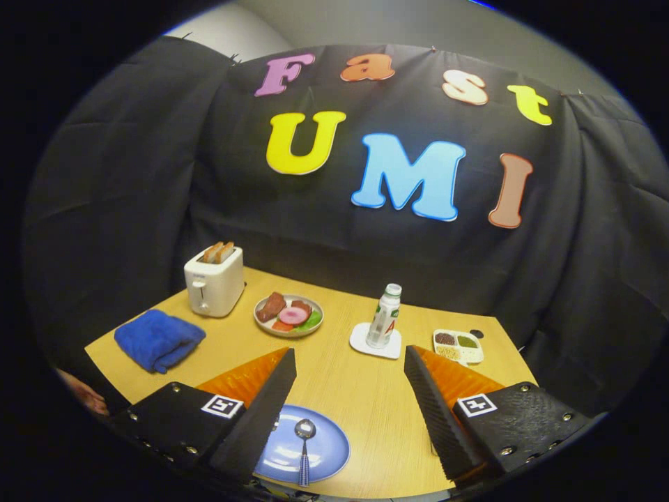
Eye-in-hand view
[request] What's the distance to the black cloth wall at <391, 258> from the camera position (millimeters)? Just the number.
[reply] 766
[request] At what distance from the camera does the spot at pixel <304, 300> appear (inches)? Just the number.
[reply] 28.7
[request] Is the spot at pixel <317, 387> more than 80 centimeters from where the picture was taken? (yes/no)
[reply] no
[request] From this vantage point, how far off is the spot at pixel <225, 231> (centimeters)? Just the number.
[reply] 95.0
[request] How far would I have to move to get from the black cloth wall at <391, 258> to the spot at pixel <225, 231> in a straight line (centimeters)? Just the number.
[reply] 72.5
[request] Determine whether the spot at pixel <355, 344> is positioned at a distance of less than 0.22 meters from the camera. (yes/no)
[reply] no
